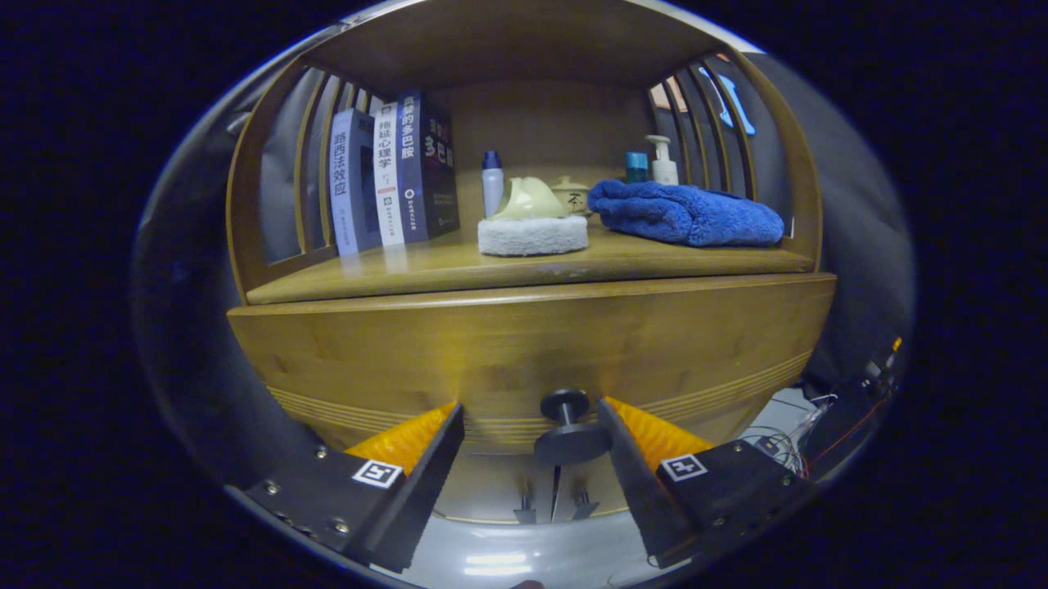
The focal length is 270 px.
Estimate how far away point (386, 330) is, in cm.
13.0
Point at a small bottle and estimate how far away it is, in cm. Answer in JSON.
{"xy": [493, 181], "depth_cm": 34.8}
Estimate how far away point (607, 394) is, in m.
0.151
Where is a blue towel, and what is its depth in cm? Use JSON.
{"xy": [685, 215], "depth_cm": 16.6}
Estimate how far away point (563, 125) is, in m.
0.397
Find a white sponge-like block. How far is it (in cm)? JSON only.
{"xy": [508, 236], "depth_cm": 16.1}
